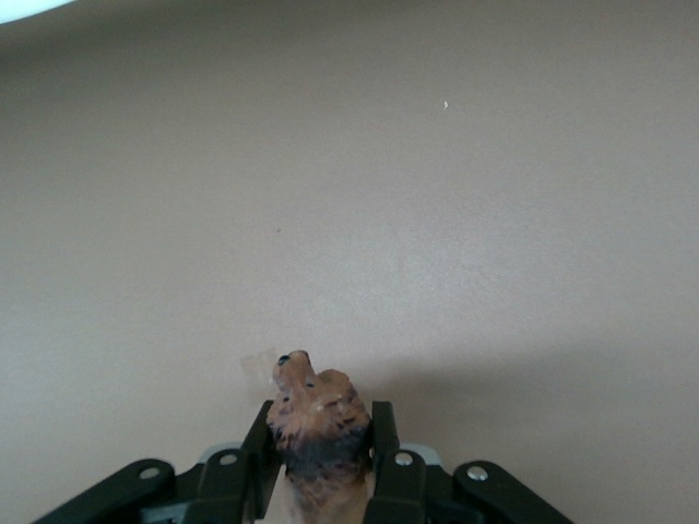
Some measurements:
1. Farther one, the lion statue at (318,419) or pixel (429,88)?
pixel (429,88)
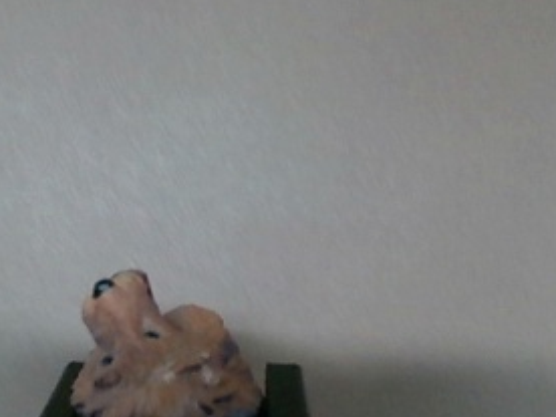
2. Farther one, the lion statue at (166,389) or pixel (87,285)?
pixel (87,285)
